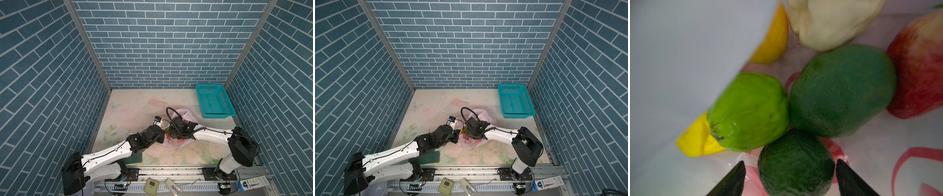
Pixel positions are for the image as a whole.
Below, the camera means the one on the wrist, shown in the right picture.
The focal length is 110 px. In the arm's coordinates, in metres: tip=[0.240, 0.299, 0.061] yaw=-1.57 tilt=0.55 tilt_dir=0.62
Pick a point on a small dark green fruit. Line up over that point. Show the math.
Small dark green fruit: pixel (795, 163)
Spot straight below the gripper: (787, 165)
Gap right in the picture: about 0.010 m
Gap up in the picture: about 0.008 m
Picture right, in the arm's axes = (cos(yaw), sin(yaw)) = (cos(-1.57), sin(-1.57)) = (0.001, -1.000)
Picture up, in the arm's axes = (-sin(yaw), cos(yaw)) = (1.000, 0.001)
Move = gap right * picture right + gap up * picture up = 0.010 * (0.001, -1.000) + 0.008 * (1.000, 0.001) = (0.008, -0.010) m
Goal = tip + move = (0.240, 0.299) + (0.008, -0.010) = (0.248, 0.289) m
Length of the move = sqrt(0.008^2 + (-0.010)^2) = 0.013 m
Lined up already (within 0.02 m)? 0.013 < 0.02, so yes
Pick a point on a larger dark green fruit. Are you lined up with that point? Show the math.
Larger dark green fruit: pixel (843, 91)
Spot straight below the gripper: (787, 165)
Gap right in the picture: about 0.042 m
Gap up in the picture: about 0.057 m
Picture right, in the arm's axes = (cos(yaw), sin(yaw)) = (cos(-1.57), sin(-1.57)) = (0.001, -1.000)
Picture up, in the arm's axes = (-sin(yaw), cos(yaw)) = (1.000, 0.001)
Move = gap right * picture right + gap up * picture up = 0.042 * (0.001, -1.000) + 0.057 * (1.000, 0.001) = (0.057, -0.042) m
Goal = tip + move = (0.240, 0.299) + (0.057, -0.042) = (0.297, 0.257) m
Length of the move = sqrt(0.057^2 + (-0.042)^2) = 0.071 m
Lined up (within 0.02 m)? 0.071 >= 0.02, so no
